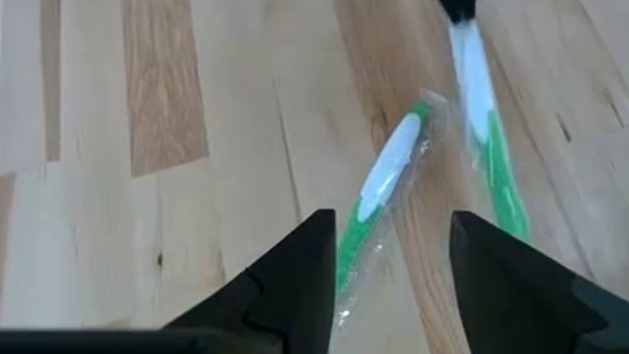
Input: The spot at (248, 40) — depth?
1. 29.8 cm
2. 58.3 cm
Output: 1
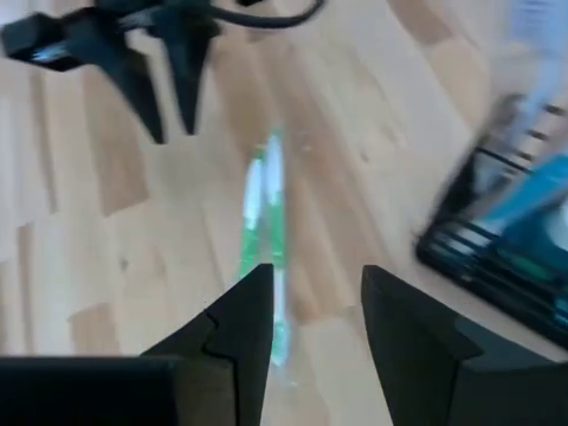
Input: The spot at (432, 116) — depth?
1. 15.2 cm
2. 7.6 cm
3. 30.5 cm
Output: 3
